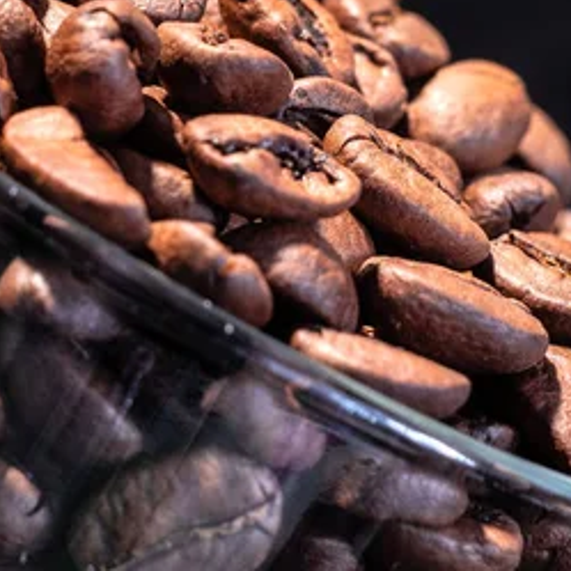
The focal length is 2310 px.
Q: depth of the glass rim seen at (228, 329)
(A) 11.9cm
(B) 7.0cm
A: (A) 11.9cm
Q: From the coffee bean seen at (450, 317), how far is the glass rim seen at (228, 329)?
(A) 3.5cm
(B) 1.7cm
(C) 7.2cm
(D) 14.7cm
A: (B) 1.7cm
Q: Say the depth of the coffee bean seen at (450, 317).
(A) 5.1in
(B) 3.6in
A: (A) 5.1in
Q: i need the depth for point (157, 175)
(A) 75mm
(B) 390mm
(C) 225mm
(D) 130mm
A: (D) 130mm
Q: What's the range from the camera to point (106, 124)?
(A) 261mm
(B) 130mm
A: (B) 130mm
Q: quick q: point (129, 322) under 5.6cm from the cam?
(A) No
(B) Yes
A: (A) No
